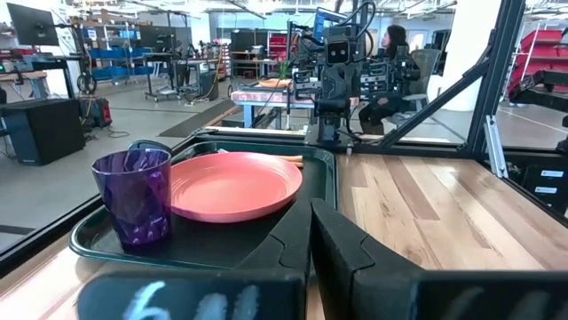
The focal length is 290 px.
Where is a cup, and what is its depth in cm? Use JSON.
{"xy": [125, 182], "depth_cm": 34.0}
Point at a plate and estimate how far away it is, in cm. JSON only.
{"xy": [233, 187], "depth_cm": 54.0}
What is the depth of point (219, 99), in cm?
552.0
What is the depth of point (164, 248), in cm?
37.7
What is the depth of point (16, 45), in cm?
332.7
